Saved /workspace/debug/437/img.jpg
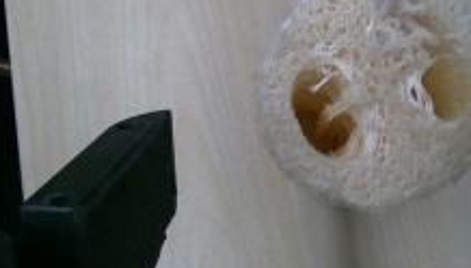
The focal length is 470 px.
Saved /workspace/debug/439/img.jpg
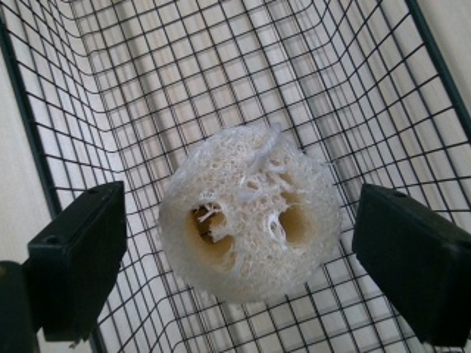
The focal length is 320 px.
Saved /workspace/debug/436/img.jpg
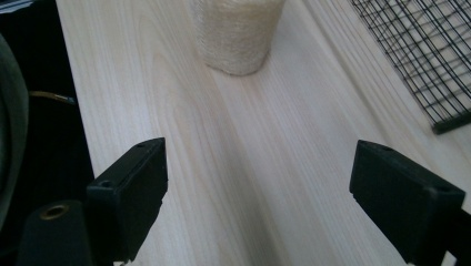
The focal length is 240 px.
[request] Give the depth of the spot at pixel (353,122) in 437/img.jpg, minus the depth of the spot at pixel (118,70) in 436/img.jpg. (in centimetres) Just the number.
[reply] -8.5
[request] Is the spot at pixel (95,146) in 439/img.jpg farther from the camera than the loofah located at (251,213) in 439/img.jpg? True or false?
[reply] True.
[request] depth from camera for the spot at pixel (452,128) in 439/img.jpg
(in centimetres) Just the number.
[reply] 18.8
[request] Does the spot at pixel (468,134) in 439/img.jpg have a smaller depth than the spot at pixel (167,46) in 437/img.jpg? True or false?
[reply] True.
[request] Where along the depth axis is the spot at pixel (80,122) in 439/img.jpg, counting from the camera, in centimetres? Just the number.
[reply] 19.3
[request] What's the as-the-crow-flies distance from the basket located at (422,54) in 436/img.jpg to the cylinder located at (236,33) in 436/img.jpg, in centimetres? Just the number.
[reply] 15.8
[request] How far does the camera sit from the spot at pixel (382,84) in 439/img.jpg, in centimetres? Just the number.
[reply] 19.0
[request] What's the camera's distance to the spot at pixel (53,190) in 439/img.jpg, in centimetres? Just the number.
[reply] 11.0
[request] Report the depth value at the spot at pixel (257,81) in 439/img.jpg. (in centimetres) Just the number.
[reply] 19.2
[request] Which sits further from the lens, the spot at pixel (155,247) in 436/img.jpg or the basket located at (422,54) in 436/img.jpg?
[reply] basket located at (422,54) in 436/img.jpg
